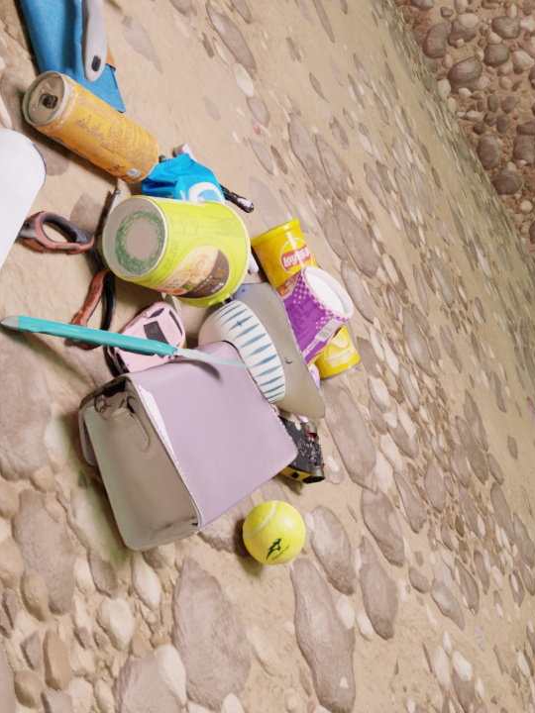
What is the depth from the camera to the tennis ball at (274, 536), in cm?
93.3
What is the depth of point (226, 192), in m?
1.088
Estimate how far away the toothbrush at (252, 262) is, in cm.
114.1
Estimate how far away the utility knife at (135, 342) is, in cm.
77.4
